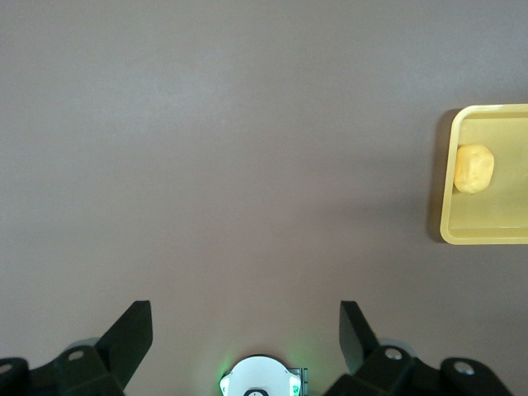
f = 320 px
Prompt: how long is the yellow potato seen at (475, 161) actually, not in the image
A: 33 centimetres B: 5 centimetres C: 17 centimetres D: 9 centimetres
Response: D

